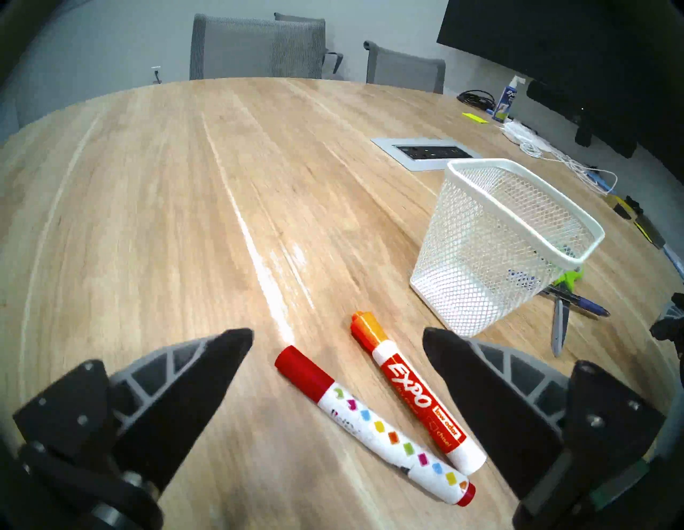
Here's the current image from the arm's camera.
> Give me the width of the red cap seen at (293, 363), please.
roughly 1.7 cm
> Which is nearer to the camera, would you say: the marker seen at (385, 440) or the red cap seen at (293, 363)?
the marker
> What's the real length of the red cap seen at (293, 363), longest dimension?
roughly 3.5 cm
